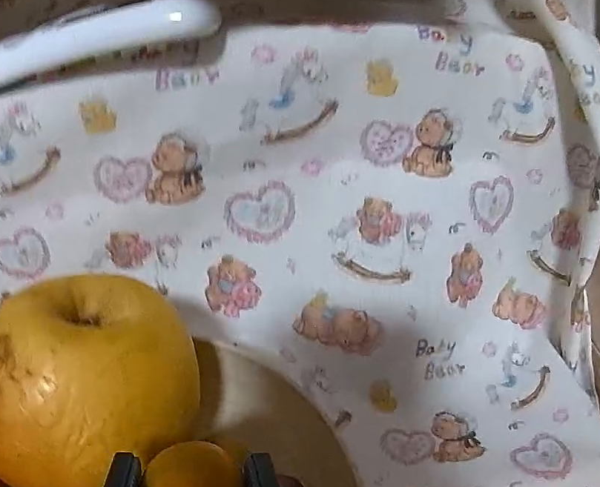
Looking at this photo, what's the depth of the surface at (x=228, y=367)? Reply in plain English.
From the viewpoint of this photo, the surface at (x=228, y=367) is 18.4 centimetres away.
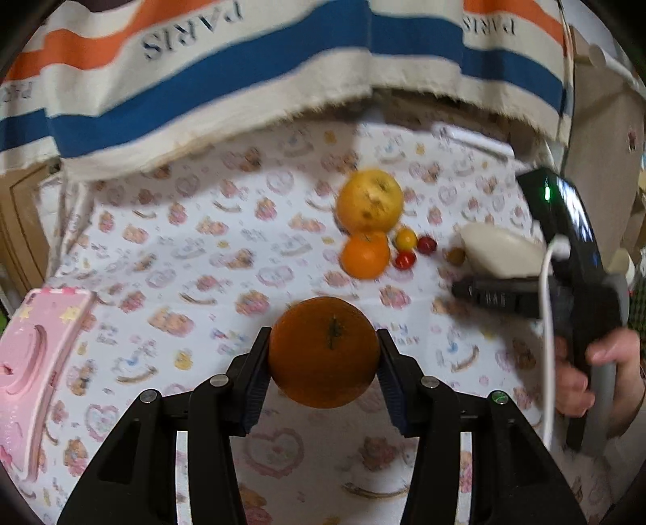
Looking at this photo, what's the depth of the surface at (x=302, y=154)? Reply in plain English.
From the viewpoint of this photo, the surface at (x=302, y=154) is 30.3 centimetres away.
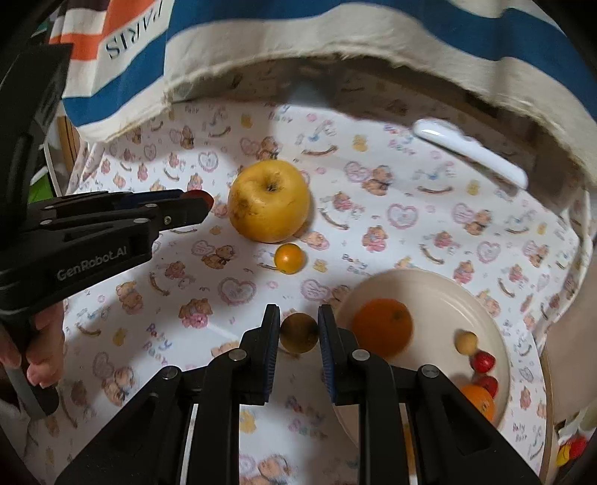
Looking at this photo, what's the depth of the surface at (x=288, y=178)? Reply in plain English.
From the viewpoint of this photo, the surface at (x=288, y=178) is 22.1 centimetres away.
